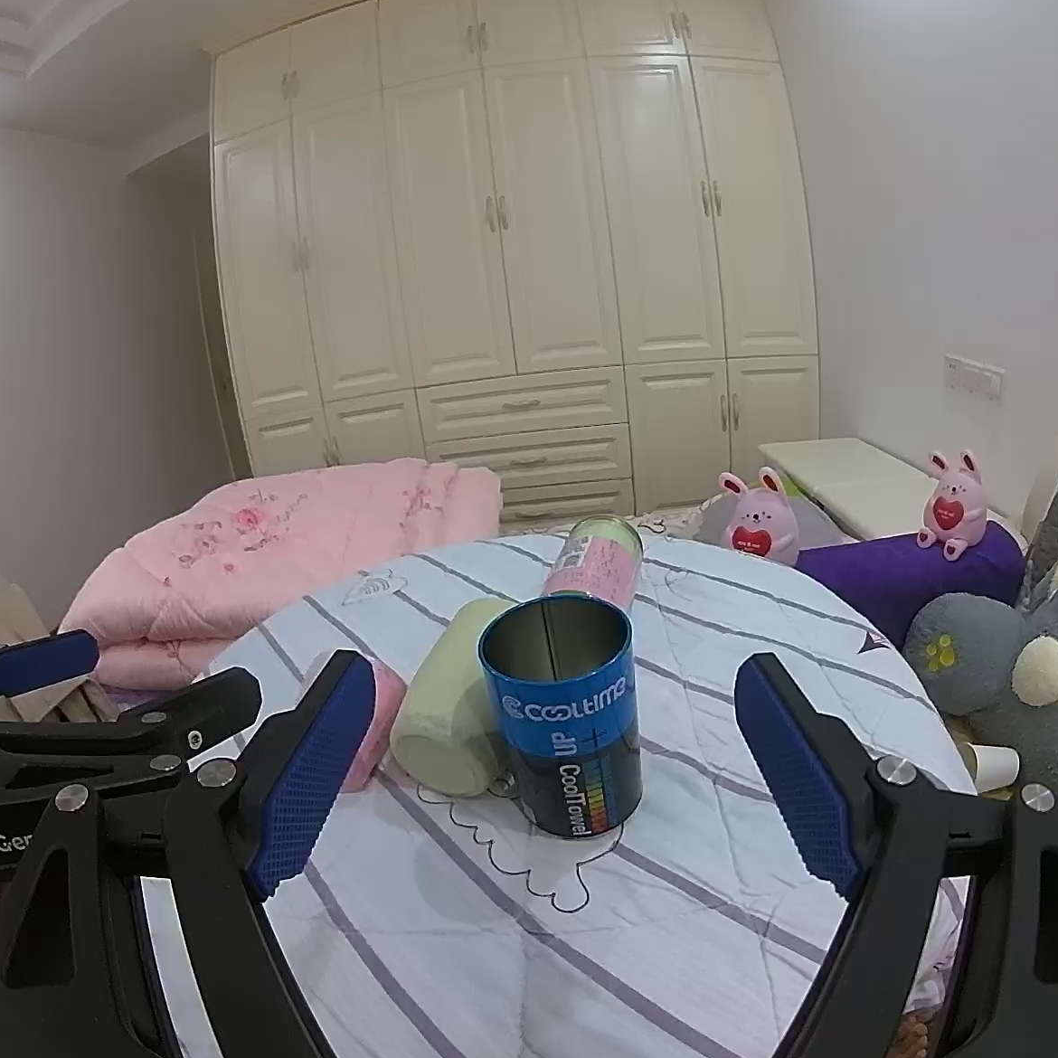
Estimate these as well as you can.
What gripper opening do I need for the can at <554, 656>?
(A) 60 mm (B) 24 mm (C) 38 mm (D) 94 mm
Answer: (A) 60 mm
